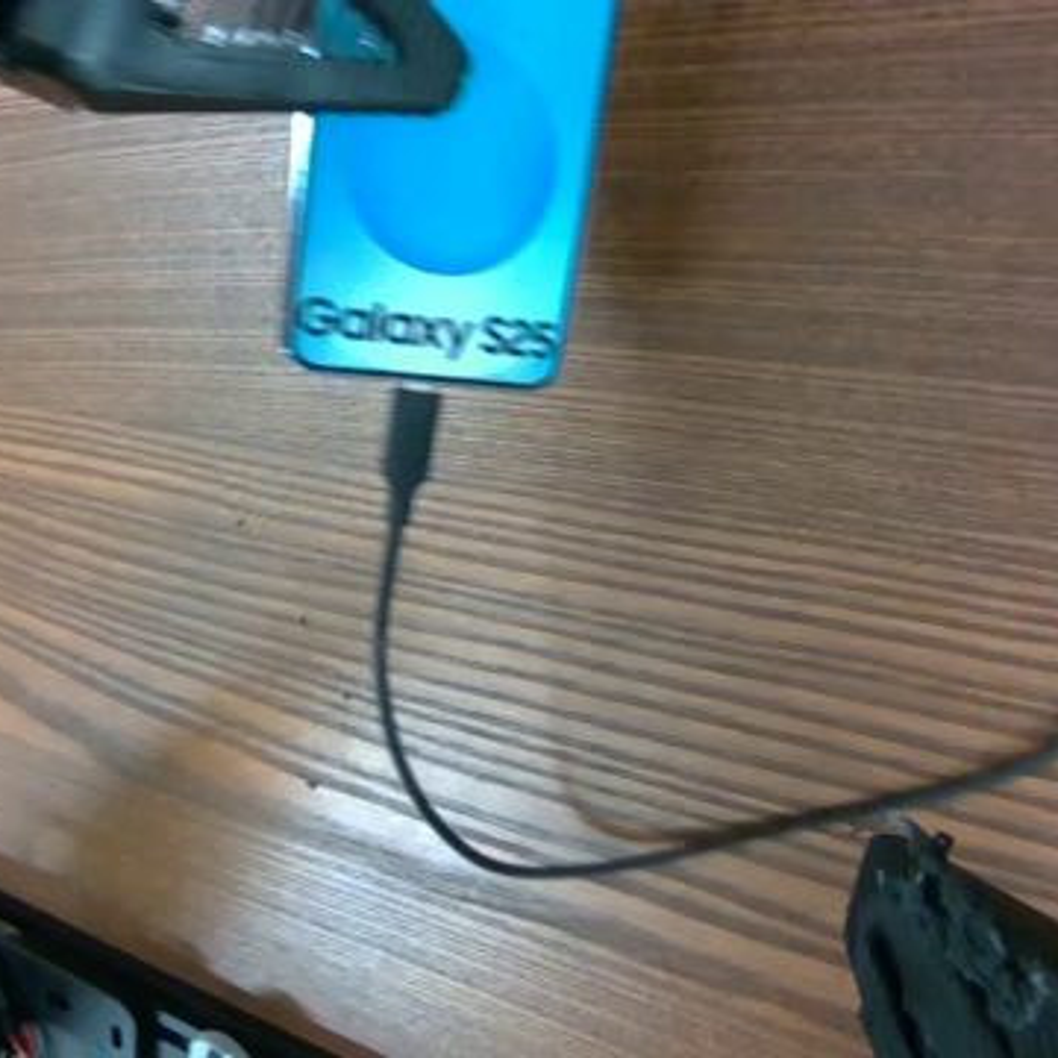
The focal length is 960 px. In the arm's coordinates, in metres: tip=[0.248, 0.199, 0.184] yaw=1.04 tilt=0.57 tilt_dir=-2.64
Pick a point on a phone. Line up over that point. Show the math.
Phone: pixel (439, 201)
Spot straight below the gripper: (735, 563)
Offset right in the picture ≈ -0.058 m
Offset up in the picture ≈ 0.090 m
Picture right, in the arm's axes = (cos(yaw), sin(yaw)) = (cos(1.04), sin(1.04)) = (0.506, 0.862)
Picture up, in the arm's axes = (-sin(yaw), cos(yaw)) = (-0.862, 0.506)
Move = offset right × picture right + offset up × picture up = -0.058 × (0.506, 0.862) + 0.090 × (-0.862, 0.506) = (-0.107, -0.004) m
Target = tip + move = (0.248, 0.199) + (-0.107, -0.004) = (0.141, 0.195) m
Distance to move = √((-0.107)² + (-0.004)²) = 0.107 m
Lined up to begin with (within 0.02 m)? 0.107 ≥ 0.02, so no
